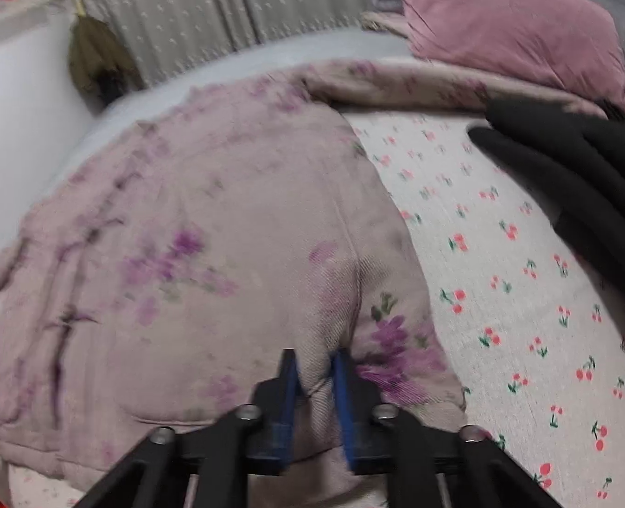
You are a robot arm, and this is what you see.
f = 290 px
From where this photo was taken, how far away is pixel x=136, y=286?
~177 millimetres

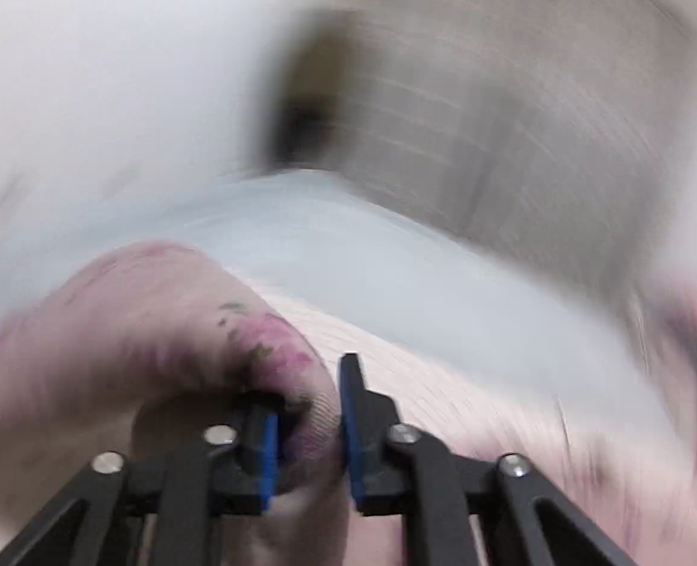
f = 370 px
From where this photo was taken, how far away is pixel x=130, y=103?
~1073 millimetres

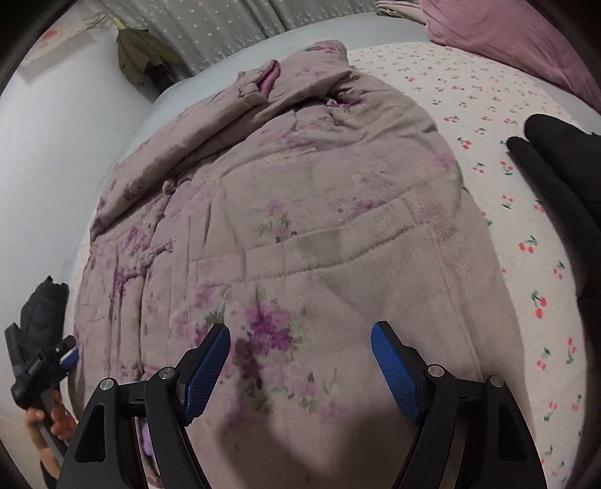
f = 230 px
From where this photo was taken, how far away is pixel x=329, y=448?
~85 millimetres

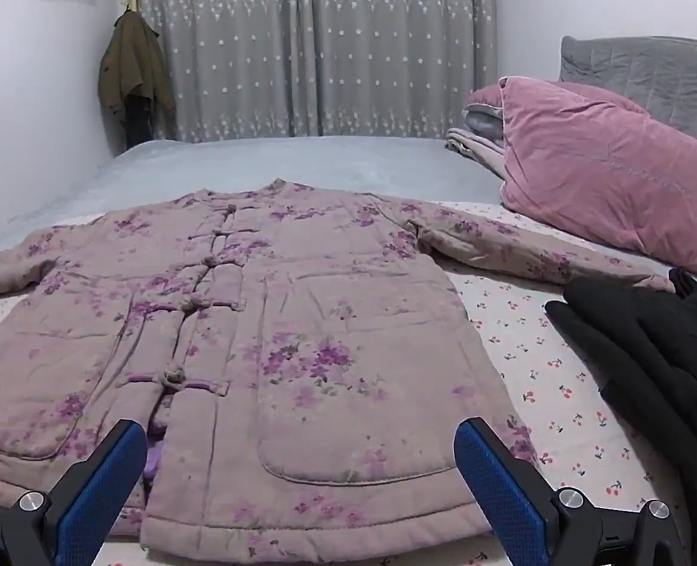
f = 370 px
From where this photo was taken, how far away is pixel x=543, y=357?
~337 millimetres

